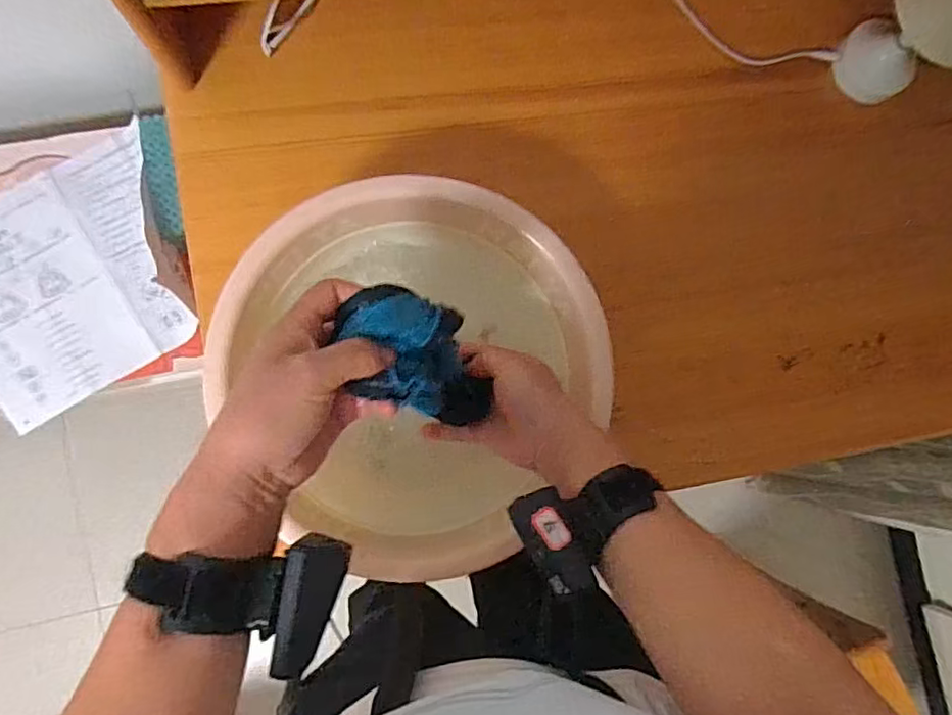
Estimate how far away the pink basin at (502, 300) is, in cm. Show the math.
Edges: (203, 377), (614, 377)
Real span ≈ 35.2 cm
Span in the image = 614 − 203 = 411 px
Focal length ≈ 610 px
Depth = focal length × real span / span in the image = 610 × 35.2 / 411 = 52.2 cm
